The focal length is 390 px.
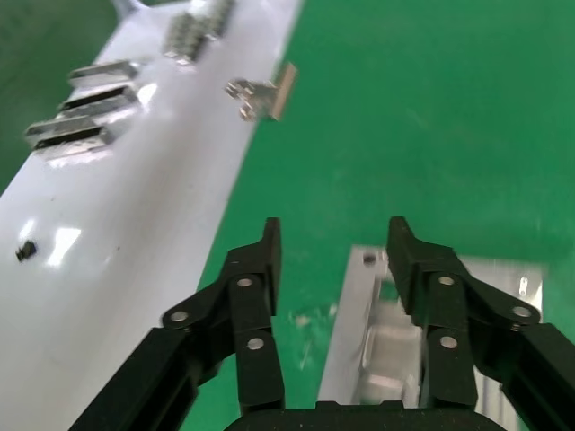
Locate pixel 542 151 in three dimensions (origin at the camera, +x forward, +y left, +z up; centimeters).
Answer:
(26.5, -18.0, 4.5)

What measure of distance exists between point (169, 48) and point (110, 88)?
111 millimetres

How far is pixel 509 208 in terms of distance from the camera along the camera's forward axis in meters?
0.251

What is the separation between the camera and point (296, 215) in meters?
0.300

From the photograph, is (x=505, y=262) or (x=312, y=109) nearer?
(x=505, y=262)

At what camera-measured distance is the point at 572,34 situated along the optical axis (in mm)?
307

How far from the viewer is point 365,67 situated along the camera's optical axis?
36.1 centimetres

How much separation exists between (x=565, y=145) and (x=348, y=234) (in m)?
0.164

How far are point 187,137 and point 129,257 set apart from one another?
0.571ft

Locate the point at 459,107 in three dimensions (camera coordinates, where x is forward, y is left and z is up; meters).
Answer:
(0.306, -0.138, 0.087)

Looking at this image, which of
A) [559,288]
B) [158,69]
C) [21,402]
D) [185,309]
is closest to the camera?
[185,309]

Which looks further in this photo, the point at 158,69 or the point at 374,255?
the point at 158,69

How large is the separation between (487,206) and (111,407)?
25.0cm

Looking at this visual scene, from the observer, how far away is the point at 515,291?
0.733 feet

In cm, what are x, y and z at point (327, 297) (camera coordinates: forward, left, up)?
(25.9, -2.7, -5.5)

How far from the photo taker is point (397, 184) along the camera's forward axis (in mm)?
287

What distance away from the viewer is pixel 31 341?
41.0cm

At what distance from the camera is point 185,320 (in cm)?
10.6

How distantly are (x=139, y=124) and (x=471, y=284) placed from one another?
1.753 feet

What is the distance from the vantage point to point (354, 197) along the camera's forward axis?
293 mm

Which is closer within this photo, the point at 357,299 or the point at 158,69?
the point at 357,299

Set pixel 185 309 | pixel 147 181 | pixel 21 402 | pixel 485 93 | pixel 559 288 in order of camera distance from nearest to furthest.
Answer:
pixel 185 309 → pixel 559 288 → pixel 485 93 → pixel 21 402 → pixel 147 181

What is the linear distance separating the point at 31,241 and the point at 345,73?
1.357ft
